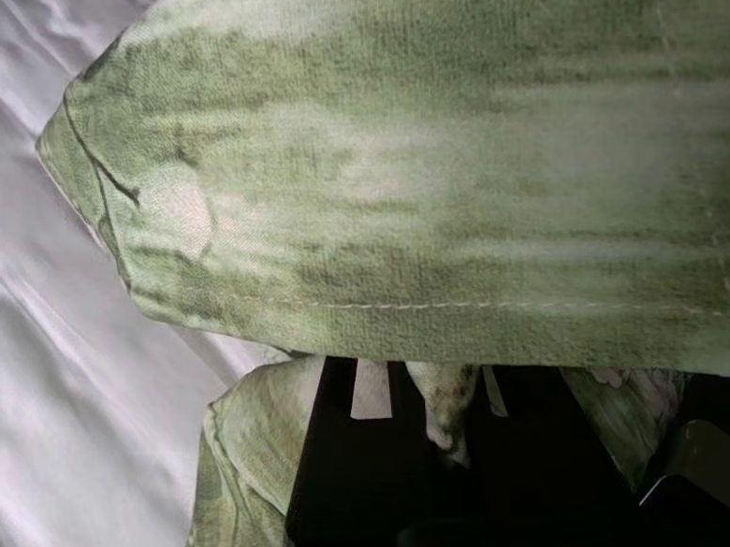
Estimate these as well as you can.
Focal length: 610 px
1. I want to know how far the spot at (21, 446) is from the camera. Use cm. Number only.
29.3
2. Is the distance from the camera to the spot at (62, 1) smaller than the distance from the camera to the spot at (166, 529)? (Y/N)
N
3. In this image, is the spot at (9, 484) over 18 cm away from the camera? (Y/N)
Y
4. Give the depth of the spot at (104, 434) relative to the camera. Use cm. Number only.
30.5
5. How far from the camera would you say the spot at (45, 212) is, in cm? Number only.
34.1
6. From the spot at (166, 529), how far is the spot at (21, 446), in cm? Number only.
8.1
